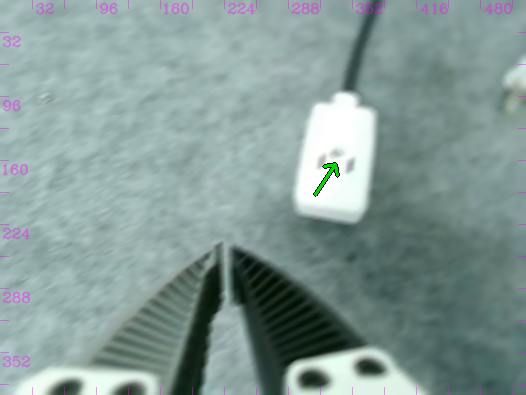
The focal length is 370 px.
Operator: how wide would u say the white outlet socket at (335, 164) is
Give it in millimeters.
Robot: 30
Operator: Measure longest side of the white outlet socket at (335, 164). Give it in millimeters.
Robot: 58
